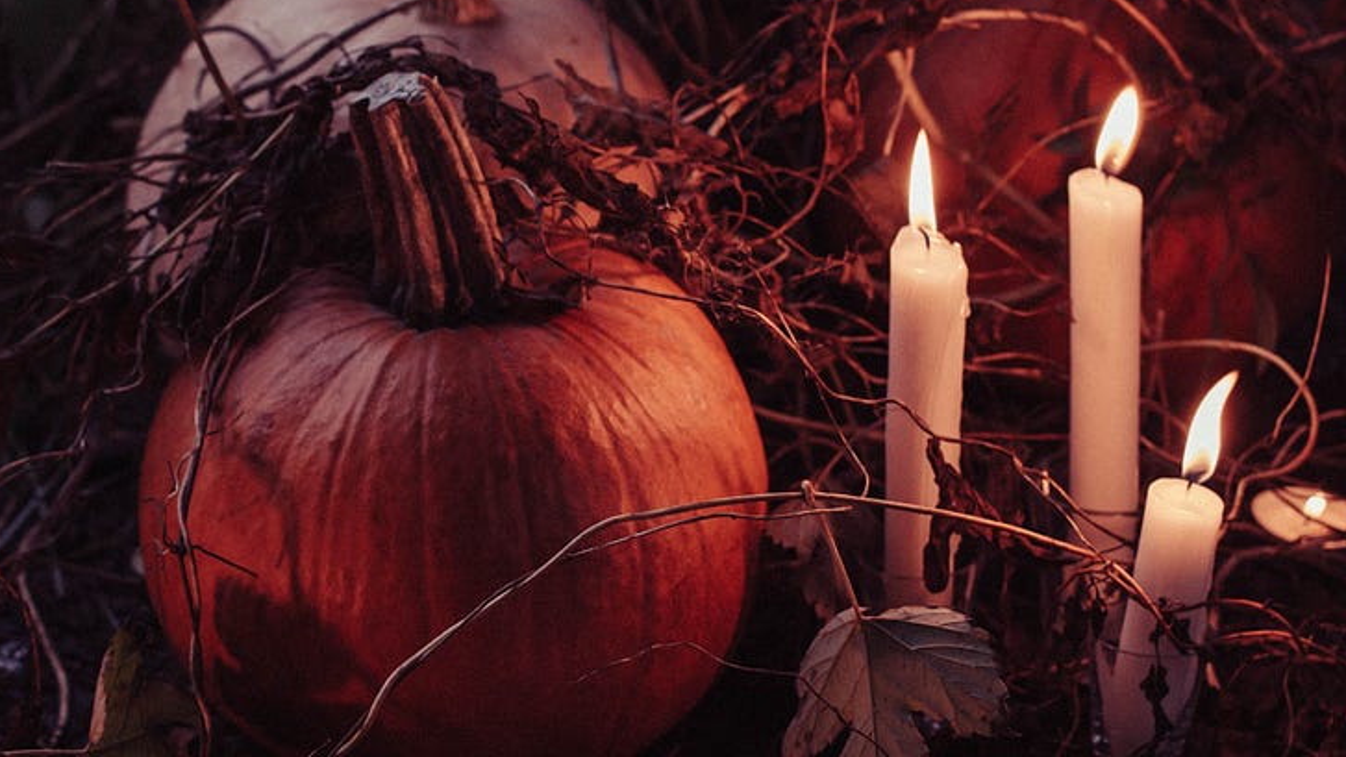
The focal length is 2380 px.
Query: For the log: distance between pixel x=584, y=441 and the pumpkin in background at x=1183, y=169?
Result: Approximately 24.4 centimeters.
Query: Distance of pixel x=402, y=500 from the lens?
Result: It's 60.5 centimeters away.
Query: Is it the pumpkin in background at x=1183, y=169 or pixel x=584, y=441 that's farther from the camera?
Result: the pumpkin in background at x=1183, y=169
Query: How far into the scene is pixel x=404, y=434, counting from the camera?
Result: The camera is 60.8 centimeters from pixel x=404, y=434.
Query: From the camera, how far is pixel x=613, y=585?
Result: The depth is 61.2 centimeters.
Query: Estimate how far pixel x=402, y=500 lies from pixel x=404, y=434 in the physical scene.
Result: It's about 1.7 centimeters.
